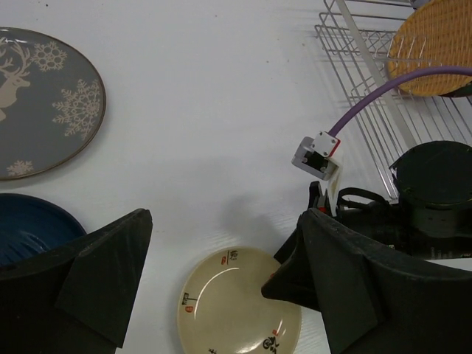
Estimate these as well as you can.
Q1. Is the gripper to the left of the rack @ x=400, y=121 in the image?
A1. yes

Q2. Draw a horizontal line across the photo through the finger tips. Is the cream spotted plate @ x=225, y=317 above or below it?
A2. below

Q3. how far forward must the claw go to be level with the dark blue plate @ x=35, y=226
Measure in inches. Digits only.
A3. 2.7

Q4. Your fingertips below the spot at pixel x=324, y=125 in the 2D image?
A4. yes

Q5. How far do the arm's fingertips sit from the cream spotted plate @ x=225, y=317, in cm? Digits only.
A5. 23.8

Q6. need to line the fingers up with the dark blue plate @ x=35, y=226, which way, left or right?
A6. left

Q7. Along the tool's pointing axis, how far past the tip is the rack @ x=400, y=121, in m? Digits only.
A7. 0.253

